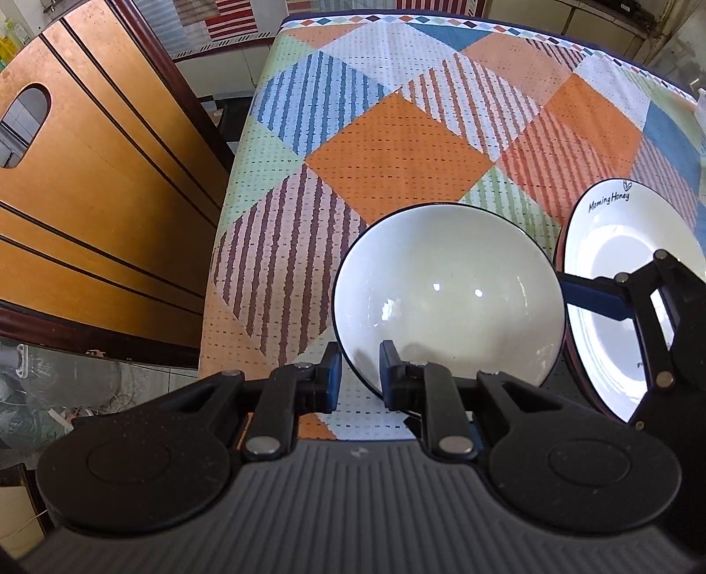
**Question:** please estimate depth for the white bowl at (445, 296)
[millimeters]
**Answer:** 170 millimetres.

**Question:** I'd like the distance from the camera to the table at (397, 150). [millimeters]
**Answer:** 279 millimetres.

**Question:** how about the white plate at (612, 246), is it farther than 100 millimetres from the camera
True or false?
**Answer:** True.

